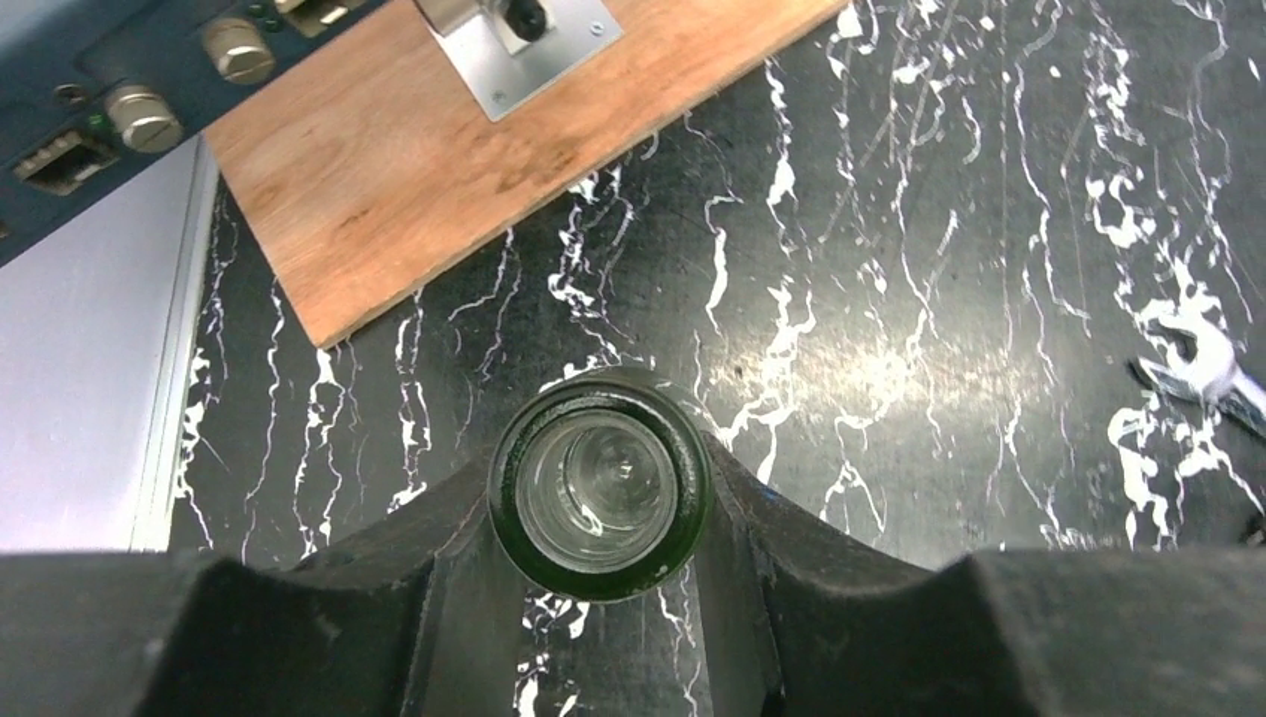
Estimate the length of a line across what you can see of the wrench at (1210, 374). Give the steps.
Actual size ~ 3.7 cm
Opposite edges: (1198, 402), (1227, 338)
Apparent size = sqrt((1227 - 1198)**2 + (402 - 338)**2) = 70 px
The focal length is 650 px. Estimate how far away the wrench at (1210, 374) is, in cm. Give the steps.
Distance = focal length * actual size / apparent size = 650 * 3.7 / 70 = 34.4 cm
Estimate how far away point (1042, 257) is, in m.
0.362
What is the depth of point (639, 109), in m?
0.396
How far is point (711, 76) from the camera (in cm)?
39.2
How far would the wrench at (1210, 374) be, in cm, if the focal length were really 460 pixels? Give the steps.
Distance = focal length * actual size / apparent size = 460 * 3.7 / 70 = 24.3 cm
